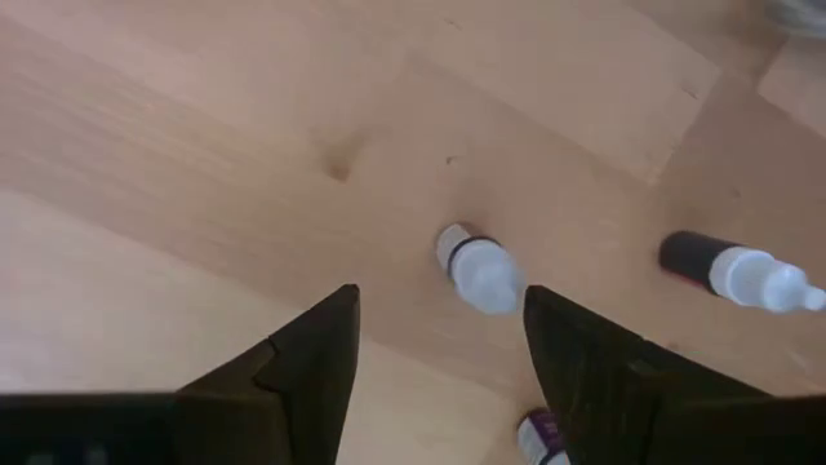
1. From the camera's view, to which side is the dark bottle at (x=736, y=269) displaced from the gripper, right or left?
Right.
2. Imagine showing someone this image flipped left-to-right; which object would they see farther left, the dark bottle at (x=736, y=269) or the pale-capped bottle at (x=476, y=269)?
The dark bottle.
